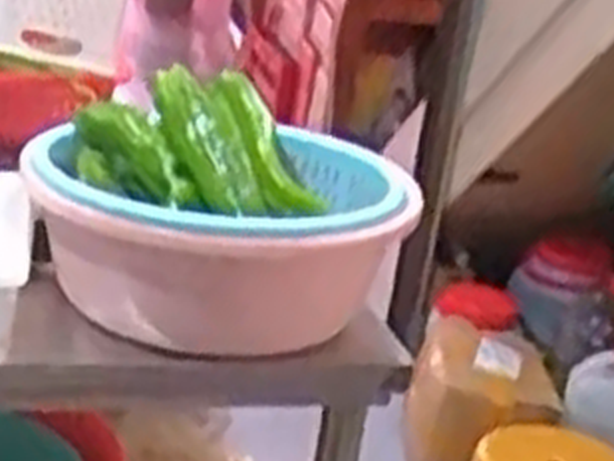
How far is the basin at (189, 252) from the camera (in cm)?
117.9
